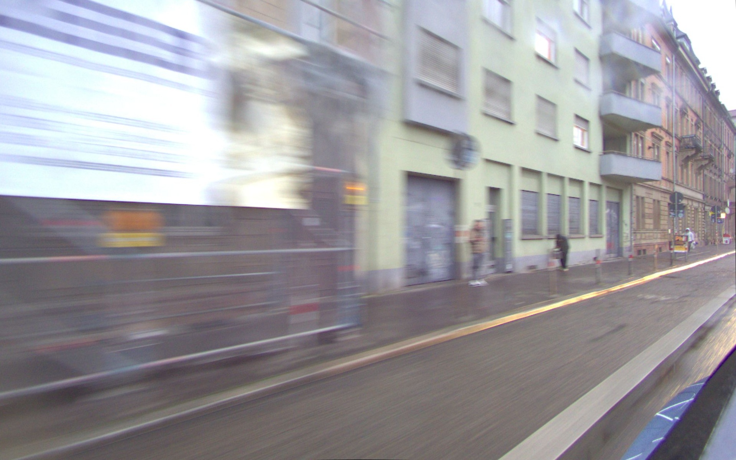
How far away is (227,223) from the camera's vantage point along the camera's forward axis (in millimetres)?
6647

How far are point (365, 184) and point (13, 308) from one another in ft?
19.8

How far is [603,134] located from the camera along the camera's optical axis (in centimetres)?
1991

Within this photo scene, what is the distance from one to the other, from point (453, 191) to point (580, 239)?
850 cm

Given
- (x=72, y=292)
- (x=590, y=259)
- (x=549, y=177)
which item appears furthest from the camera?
(x=590, y=259)

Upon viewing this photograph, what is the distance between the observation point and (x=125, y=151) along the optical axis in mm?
3392

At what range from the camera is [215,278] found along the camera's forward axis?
20.6 feet

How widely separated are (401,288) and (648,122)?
726 inches

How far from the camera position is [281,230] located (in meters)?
7.46

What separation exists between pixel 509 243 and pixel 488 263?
1.42 m

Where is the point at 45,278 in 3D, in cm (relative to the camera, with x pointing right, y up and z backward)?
(-409, -66, -490)

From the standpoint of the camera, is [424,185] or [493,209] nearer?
[424,185]

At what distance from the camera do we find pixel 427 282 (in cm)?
1011

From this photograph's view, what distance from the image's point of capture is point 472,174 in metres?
11.0

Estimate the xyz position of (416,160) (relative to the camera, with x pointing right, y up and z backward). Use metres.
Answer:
(1.32, 1.55, -9.46)

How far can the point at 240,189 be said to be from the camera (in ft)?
13.4

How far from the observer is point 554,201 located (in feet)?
49.2

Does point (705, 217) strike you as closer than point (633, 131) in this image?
No

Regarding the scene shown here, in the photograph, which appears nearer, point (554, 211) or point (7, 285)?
point (7, 285)

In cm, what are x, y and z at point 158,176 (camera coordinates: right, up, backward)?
(-194, 45, -360)

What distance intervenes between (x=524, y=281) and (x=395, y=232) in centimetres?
438

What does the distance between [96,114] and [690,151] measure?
38171 millimetres

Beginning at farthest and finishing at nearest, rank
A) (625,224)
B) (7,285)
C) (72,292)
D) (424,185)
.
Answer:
(625,224) > (424,185) > (72,292) > (7,285)
